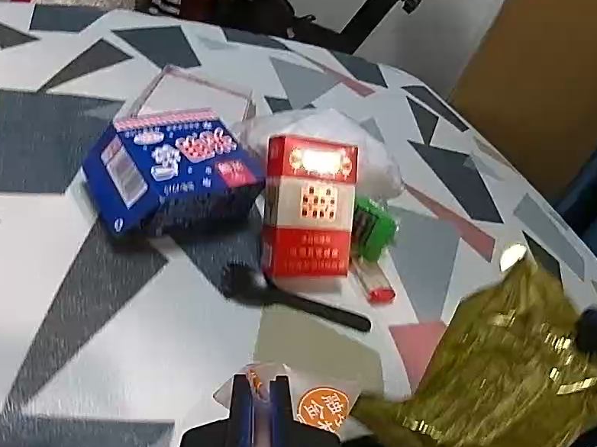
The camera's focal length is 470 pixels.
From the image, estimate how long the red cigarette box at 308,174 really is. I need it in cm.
9 cm

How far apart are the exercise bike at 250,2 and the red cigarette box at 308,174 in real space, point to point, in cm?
104 cm

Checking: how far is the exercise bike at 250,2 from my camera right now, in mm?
1107 mm

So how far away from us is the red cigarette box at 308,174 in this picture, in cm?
29 cm

